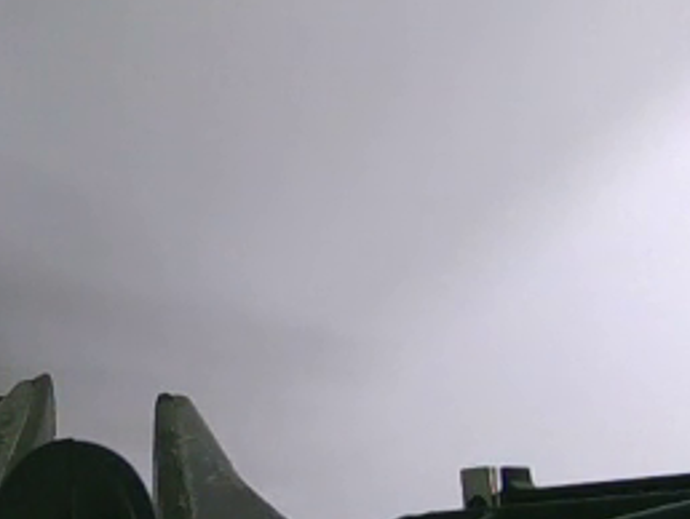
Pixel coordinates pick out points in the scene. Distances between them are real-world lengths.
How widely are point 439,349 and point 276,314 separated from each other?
0.130 metres

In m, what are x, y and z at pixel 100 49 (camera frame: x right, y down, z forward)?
(-0.186, -0.160, 0.781)

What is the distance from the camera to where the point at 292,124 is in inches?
31.70

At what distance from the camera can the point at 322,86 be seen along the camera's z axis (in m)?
0.804

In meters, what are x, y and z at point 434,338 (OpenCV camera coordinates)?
(0.066, 0.062, 0.841)

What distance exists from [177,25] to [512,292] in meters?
0.328

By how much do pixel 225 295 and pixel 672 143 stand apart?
35.4cm

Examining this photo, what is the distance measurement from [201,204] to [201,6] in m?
0.149

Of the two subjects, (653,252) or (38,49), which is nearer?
(38,49)

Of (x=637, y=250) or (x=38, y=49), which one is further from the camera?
(x=637, y=250)

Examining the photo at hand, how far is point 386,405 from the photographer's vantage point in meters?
0.844

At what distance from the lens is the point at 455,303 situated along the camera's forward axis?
83.9 cm

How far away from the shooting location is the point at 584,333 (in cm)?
85.4

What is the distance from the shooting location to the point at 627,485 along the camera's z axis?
244 mm

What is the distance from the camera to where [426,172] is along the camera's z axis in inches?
32.35

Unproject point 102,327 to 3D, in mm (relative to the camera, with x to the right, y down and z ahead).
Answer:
(-191, 54, 810)

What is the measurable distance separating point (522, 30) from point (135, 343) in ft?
1.236

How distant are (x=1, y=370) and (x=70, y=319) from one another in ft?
0.230

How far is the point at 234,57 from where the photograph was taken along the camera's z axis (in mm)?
793

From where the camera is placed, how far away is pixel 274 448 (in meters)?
0.839
